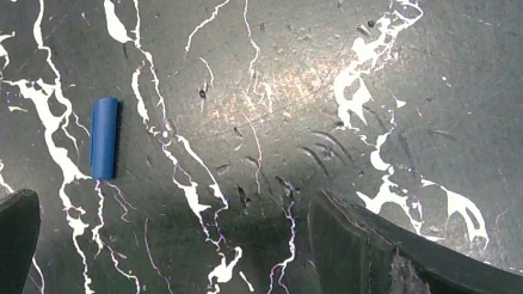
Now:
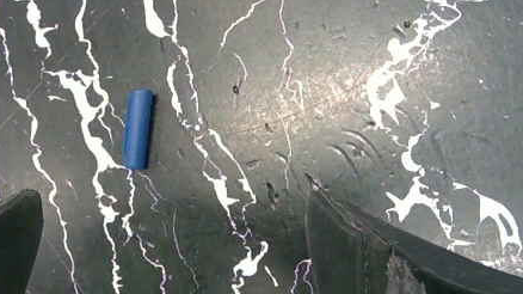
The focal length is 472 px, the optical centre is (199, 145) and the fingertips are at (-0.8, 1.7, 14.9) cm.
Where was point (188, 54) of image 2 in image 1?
[152, 59]
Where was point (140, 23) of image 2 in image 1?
[101, 28]
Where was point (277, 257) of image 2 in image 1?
[252, 262]
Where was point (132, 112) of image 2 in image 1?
[97, 121]
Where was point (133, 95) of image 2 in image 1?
[97, 103]
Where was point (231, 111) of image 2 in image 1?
[198, 116]
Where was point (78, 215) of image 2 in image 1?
[45, 229]
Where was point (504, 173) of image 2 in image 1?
[469, 168]
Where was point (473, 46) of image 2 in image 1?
[435, 43]
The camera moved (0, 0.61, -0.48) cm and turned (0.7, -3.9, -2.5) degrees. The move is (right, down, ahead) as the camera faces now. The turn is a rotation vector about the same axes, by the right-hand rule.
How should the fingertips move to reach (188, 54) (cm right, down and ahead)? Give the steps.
Same point in image 1: (152, 59)
Lens distortion: small
With the camera's turn undone = (152, 59) rotated by (-0.7, 3.9, 2.5) degrees = (188, 64)
Shift in y = 64 - 54 = 10 px
Pixels from centre = 64 - 145 = -81 px
Depth = (focal length × move down - pixels from centre × move ahead) / shift = (472 × 0.61 - (-81) × (-0.48)) / 10 = (287.92 - 38.88) / 10 = 249.04 / 10 = 24.9 cm
Right of the camera = (x - centre x) × depth / focal length = (188 - 199) × 24.9 / 472 = -0.6 cm
Down from the camera = (y - centre y) × depth / focal length = (54 - 145) × 24.9 / 472 = -4.8 cm
From the fingertips = (right, down, depth) - fingertips = (-0.6, -4.8, 24.9) - (-0.8, 1.7, 14.9) = (0.2, -6.5, 10.0) cm
Is that point where the fingertips would close? no
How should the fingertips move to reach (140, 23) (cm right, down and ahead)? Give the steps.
Same point in image 1: (101, 28)
Lens distortion: small
With the camera's turn undone = (101, 28) rotated by (-0.7, 3.9, 2.5) degrees = (139, 32)
Shift in y = 32 - 23 = 9 px, too small to triangulate
Estimated depth ≈ 25.6 cm
Right of the camera = (x - centre x) × depth / focal length = (140 - 199) × 25.6 / 472 = -3.2 cm
Down from the camera = (y - centre y) × depth / focal length = (23 - 145) × 25.6 / 472 = -6.6 cm
From the fingertips = (right, down, depth) - fingertips = (-3.2, -6.6, 25.6) - (-0.8, 1.7, 14.9) = (-2.4, -8.3, 10.7) cm
Is that point where the fingertips would close? no
